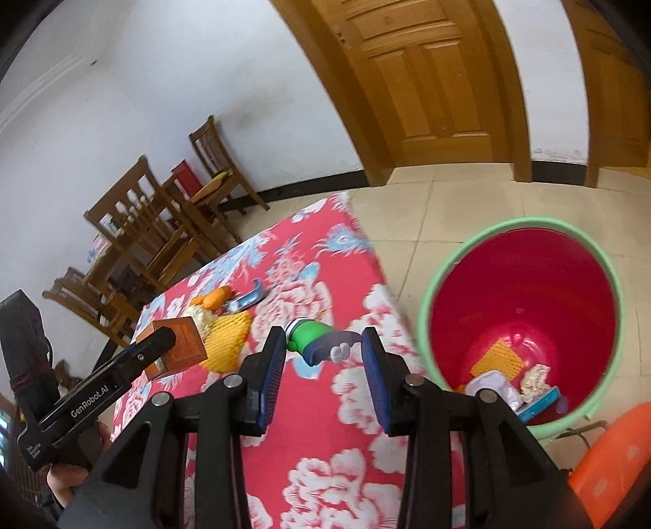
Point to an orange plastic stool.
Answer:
(614, 460)

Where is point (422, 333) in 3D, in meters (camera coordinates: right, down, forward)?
(0.098, 0.063, 0.228)

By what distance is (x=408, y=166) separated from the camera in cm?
146.8

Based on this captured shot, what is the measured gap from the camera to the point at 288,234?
424 millimetres

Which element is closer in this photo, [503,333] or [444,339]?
[444,339]

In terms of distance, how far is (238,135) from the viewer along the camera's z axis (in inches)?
63.11

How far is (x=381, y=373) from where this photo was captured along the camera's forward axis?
0.082 m

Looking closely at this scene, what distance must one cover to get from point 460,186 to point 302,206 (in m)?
1.064

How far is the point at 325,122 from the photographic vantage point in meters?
1.281

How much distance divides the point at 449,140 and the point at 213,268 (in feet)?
4.612

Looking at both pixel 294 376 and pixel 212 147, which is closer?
pixel 294 376

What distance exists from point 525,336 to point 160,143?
3065mm

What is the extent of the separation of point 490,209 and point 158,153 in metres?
3.077

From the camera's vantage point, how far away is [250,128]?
4.973ft

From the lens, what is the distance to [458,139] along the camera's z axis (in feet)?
3.751

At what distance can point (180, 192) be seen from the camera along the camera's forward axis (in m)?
1.245

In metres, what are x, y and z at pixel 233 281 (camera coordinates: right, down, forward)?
(-0.153, 0.020, 0.407)

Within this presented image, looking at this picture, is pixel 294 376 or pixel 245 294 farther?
pixel 245 294
